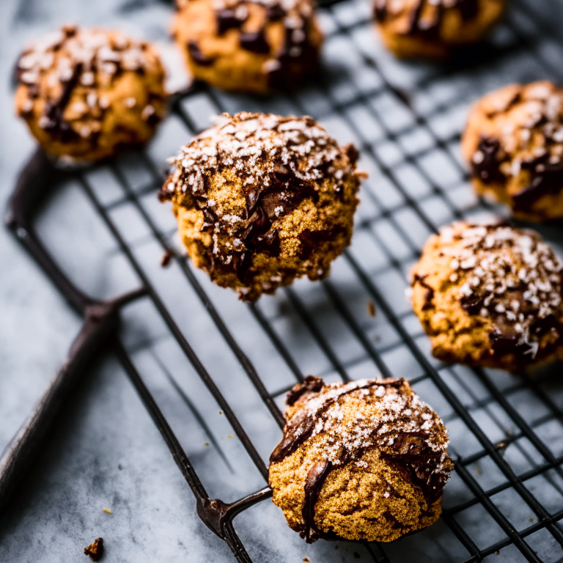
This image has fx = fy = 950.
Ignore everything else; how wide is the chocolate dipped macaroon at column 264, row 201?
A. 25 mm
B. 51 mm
B. 51 mm
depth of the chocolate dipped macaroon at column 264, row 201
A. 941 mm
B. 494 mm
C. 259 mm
C. 259 mm
